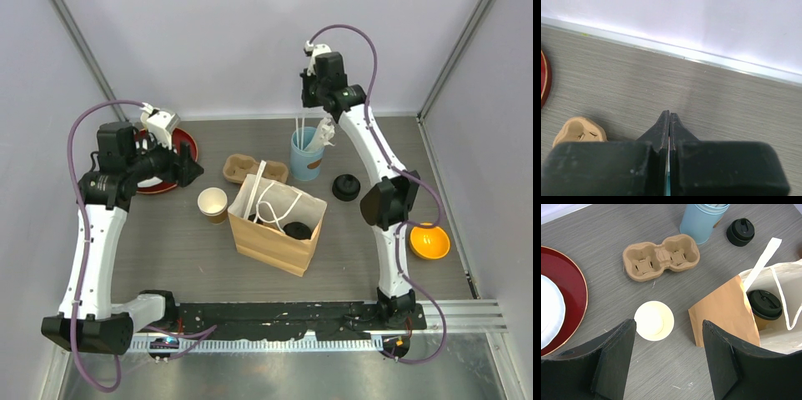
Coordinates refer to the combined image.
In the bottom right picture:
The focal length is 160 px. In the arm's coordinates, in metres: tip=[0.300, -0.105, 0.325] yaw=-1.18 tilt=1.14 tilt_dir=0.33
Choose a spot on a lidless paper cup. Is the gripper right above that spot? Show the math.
Lidless paper cup: at (654, 321)
Spot straight below the gripper: (656, 335)
Offset right in the picture: about -0.005 m
Offset up in the picture: about 0.032 m
Picture right, in the arm's axes = (cos(yaw), sin(yaw)) = (cos(-1.18), sin(-1.18)) = (0.381, -0.925)
Picture up, in the arm's axes = (-sin(yaw), cos(yaw)) = (0.925, 0.381)
Move = offset right * picture right + offset up * picture up = -0.005 * (0.381, -0.925) + 0.032 * (0.925, 0.381) = (0.028, 0.017) m
New position = tip + move = (0.300, -0.105) + (0.028, 0.017) = (0.328, -0.088) m
Distance to move = sqrt(0.028^2 + 0.017^2) = 0.033 m
Lined up (within 0.02 m)? 0.033 >= 0.02, so no
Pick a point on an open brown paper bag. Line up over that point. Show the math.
Open brown paper bag: at (722, 314)
Spot straight below the gripper: (656, 335)
Offset right in the picture: about 0.111 m
Offset up in the picture: about 0.031 m
Picture right, in the arm's axes = (cos(yaw), sin(yaw)) = (cos(-1.18), sin(-1.18)) = (0.381, -0.925)
Picture up, in the arm's axes = (-sin(yaw), cos(yaw)) = (0.925, 0.381)
Move = offset right * picture right + offset up * picture up = 0.111 * (0.381, -0.925) + 0.031 * (0.925, 0.381) = (0.071, -0.091) m
New position = tip + move = (0.300, -0.105) + (0.071, -0.091) = (0.371, -0.196) m
Distance to move = sqrt(0.071^2 + (-0.091)^2) = 0.115 m
Lined up before the move (within 0.02 m)? 0.115 >= 0.02, so no
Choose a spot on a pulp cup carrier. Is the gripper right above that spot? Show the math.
Pulp cup carrier: at (660, 257)
Spot straight below the gripper: (656, 335)
Offset right in the picture: about 0.008 m
Offset up in the picture: about 0.212 m
Picture right, in the arm's axes = (cos(yaw), sin(yaw)) = (cos(-1.18), sin(-1.18)) = (0.381, -0.925)
Picture up, in the arm's axes = (-sin(yaw), cos(yaw)) = (0.925, 0.381)
Move = offset right * picture right + offset up * picture up = 0.008 * (0.381, -0.925) + 0.212 * (0.925, 0.381) = (0.199, 0.073) m
New position = tip + move = (0.300, -0.105) + (0.199, 0.073) = (0.499, -0.032) m
Distance to move = sqrt(0.199^2 + 0.073^2) = 0.212 m
Lined up (within 0.02 m)? 0.212 >= 0.02, so no
